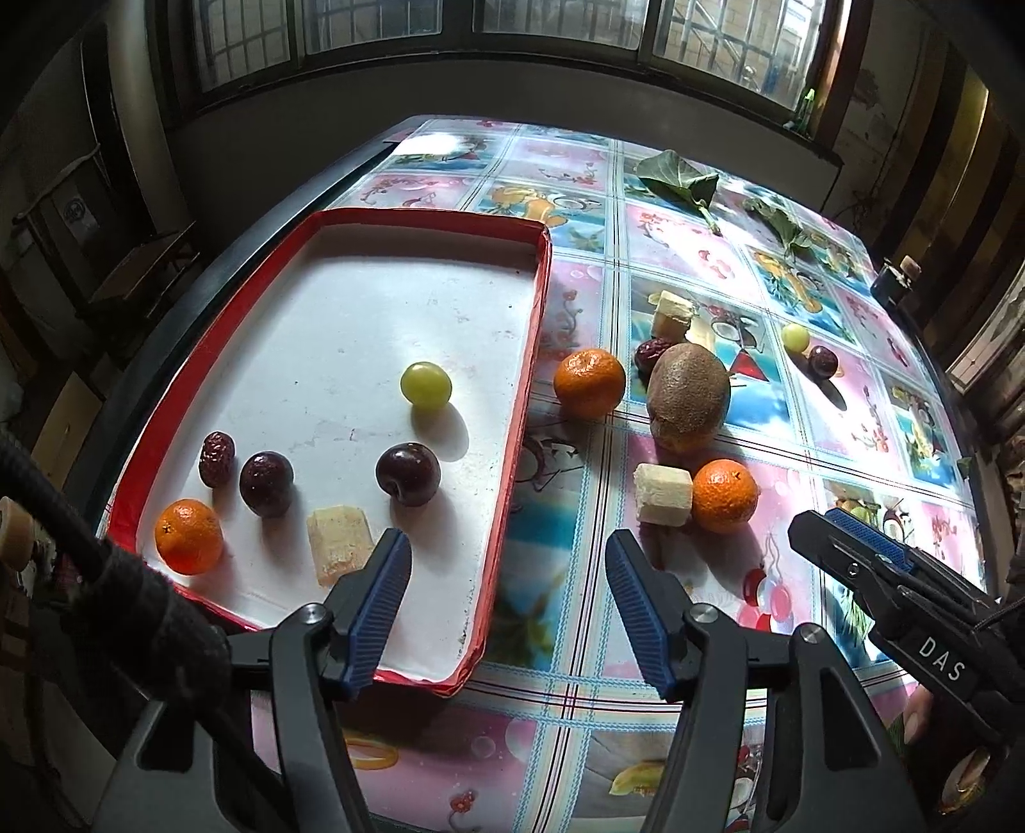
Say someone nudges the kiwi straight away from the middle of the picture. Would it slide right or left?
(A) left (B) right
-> B
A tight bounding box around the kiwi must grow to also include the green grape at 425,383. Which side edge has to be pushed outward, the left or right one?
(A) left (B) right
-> A
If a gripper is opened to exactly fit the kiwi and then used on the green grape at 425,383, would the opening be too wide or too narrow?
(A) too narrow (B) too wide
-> B
